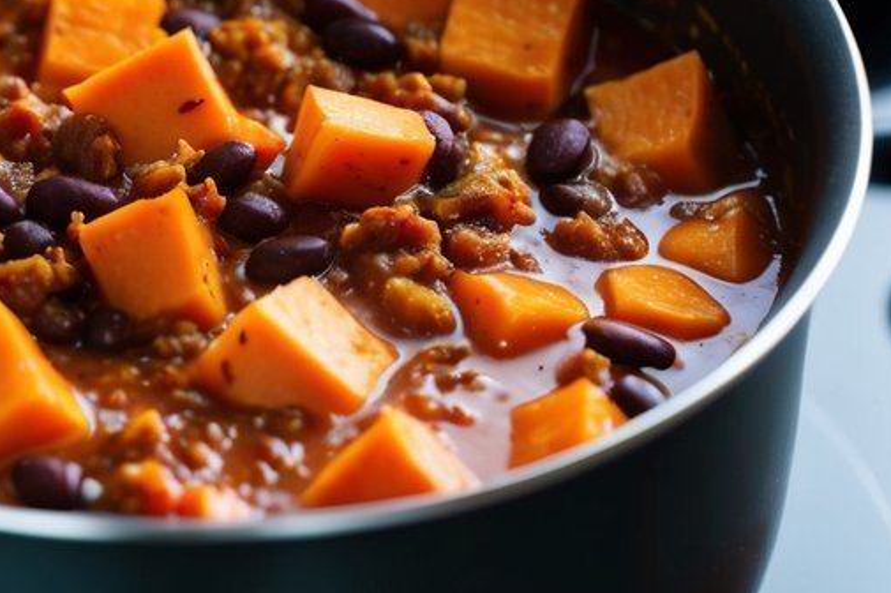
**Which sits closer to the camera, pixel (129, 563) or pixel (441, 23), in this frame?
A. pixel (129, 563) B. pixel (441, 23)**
A.

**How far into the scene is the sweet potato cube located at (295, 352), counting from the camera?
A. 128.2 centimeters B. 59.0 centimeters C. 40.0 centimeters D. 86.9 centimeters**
B.

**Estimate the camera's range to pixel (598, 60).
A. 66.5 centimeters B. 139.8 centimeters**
A.

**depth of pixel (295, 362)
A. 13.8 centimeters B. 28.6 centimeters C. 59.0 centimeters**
C.

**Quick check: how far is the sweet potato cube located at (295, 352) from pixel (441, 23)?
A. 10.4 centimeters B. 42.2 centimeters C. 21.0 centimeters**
A.

